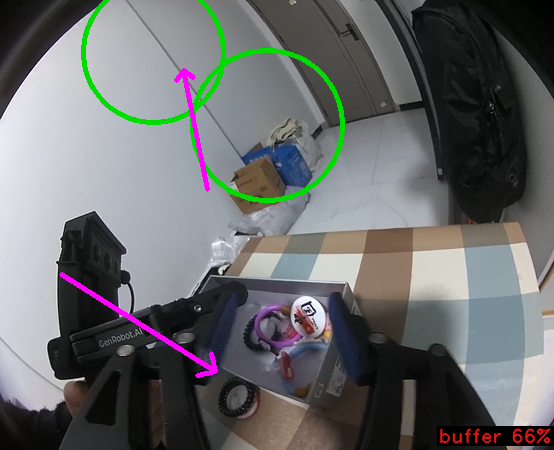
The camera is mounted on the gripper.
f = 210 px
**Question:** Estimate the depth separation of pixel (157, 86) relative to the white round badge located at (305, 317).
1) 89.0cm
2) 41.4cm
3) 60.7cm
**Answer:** 3

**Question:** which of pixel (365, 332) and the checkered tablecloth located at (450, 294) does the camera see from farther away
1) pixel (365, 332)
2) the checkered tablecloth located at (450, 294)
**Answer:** 2

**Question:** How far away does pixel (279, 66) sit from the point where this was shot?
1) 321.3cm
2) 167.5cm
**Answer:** 2

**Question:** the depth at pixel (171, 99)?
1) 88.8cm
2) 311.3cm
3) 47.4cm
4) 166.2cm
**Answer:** 1

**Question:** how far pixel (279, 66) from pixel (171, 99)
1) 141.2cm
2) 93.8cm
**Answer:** 1

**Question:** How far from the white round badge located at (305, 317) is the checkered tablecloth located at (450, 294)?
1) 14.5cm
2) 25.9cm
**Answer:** 1

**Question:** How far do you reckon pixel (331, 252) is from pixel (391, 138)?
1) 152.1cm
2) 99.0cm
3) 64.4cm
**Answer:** 1

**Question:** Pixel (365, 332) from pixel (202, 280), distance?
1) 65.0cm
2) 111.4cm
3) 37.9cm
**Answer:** 2

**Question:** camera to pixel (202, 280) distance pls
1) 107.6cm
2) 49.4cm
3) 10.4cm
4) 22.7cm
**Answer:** 1

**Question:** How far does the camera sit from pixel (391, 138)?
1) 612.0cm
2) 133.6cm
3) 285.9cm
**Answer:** 2

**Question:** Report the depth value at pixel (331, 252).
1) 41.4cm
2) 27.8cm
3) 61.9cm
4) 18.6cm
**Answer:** 2

